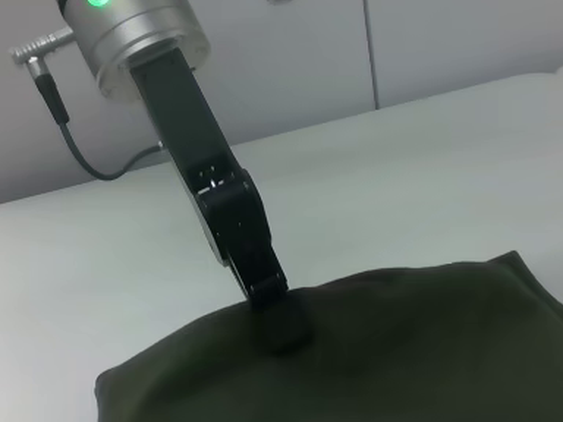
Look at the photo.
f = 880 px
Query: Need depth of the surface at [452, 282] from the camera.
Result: 486mm
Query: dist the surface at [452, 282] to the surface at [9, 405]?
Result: 247mm
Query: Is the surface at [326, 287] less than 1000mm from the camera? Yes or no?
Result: yes
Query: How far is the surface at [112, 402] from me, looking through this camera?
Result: 450mm
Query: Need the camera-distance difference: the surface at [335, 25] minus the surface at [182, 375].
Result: 361mm
